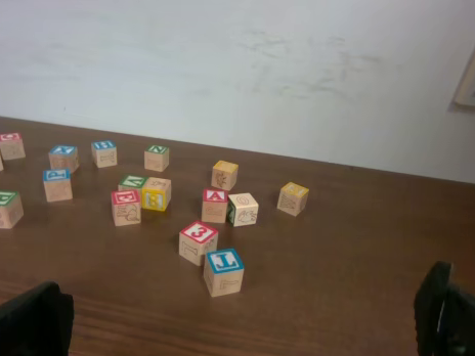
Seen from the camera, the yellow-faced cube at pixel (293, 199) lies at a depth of 18 inches.
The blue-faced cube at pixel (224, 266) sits 12 inches from the camera.
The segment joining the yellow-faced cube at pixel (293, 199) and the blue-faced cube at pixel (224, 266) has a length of 7 inches.
